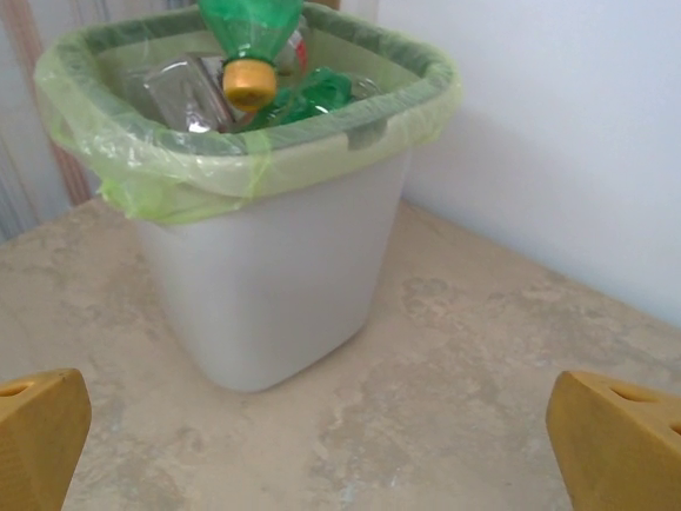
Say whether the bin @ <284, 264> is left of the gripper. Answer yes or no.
Yes.
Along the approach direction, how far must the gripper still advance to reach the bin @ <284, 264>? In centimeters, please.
About 21.5 centimeters, forward only.
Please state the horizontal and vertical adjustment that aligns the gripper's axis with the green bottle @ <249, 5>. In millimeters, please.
It's 39 millimeters to the left and 66 millimeters up in the gripper's frame.
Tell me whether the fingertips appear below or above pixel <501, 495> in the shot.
In the shot, the fingertips are above pixel <501, 495>.
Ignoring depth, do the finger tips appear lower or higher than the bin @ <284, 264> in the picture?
The finger tips are lower in the picture.
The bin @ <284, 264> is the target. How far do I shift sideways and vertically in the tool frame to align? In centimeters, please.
To center the bin @ <284, 264> on the tool axis, the gripper moves 2.5 centimeters to the left and 10.2 centimeters down.
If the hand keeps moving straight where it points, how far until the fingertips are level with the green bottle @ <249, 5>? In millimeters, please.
215 millimeters along the approach axis.
